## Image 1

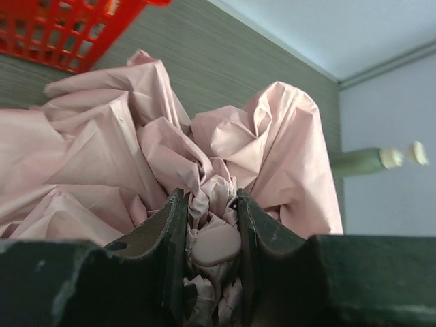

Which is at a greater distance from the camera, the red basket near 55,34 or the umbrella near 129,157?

red basket

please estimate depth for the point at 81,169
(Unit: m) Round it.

0.17

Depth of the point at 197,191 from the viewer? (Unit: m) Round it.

0.12

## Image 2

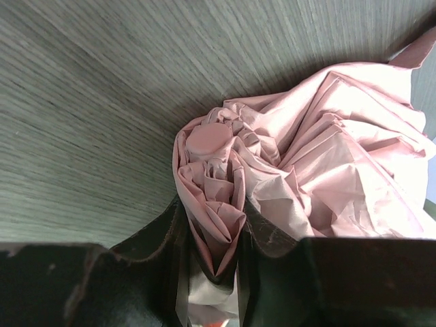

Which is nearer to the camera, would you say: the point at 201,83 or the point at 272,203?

point at 201,83

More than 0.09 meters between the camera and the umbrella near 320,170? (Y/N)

Y

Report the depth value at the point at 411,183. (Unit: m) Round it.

0.21

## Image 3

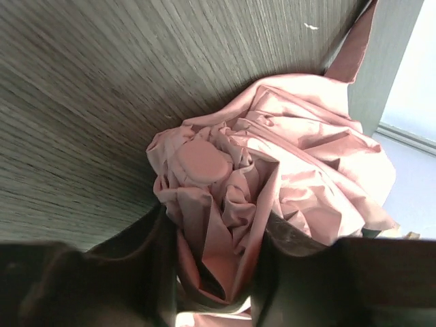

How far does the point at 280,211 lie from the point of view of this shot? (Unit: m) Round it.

0.14

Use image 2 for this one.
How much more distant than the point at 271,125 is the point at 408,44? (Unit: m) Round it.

0.09

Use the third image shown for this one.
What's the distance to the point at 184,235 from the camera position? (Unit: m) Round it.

0.11

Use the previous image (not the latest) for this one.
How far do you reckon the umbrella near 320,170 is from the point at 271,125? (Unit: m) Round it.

0.04

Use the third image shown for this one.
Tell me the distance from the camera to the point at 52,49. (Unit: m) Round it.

0.08

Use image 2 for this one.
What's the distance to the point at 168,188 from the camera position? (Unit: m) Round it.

0.16

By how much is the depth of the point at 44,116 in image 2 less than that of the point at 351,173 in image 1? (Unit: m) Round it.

0.53

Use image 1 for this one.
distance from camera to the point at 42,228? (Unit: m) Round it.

0.15

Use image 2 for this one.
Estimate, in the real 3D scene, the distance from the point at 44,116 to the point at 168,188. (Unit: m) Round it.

0.08

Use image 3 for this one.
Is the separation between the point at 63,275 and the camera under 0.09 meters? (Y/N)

Y

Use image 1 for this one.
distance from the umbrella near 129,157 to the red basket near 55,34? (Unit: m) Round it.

0.21

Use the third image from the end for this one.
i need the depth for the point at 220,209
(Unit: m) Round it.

0.13

